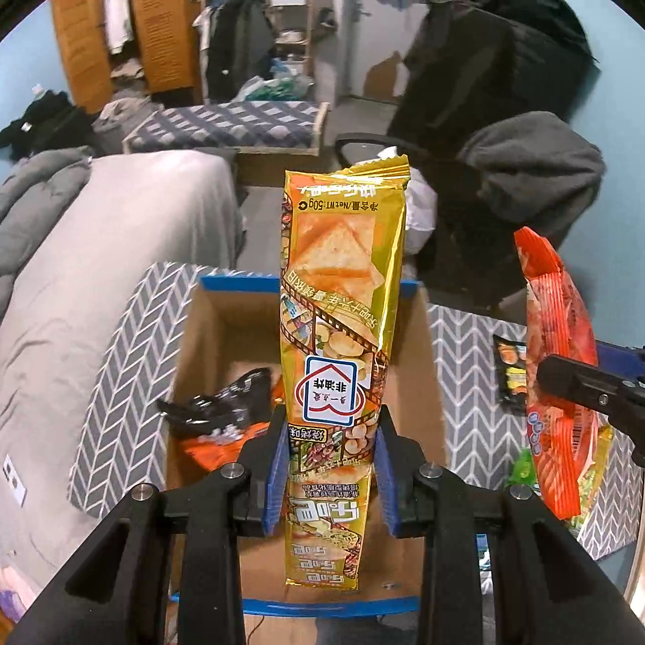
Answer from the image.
Prompt: Measure the width of the tall gold snack bag near x=341, y=317 from the image.
a. 3.5 centimeters
b. 5.1 centimeters
Response: a

Prompt: Say which is nearer to the lens: the orange bag near x=548, y=318 or the black packet near x=226, y=402.
a. the orange bag
b. the black packet
Response: a

Prompt: Checking: how far is the orange packet near x=222, y=446 from my camera right now?
a. 21.1 centimeters
b. 12.4 centimeters
c. 7.2 centimeters
Response: a

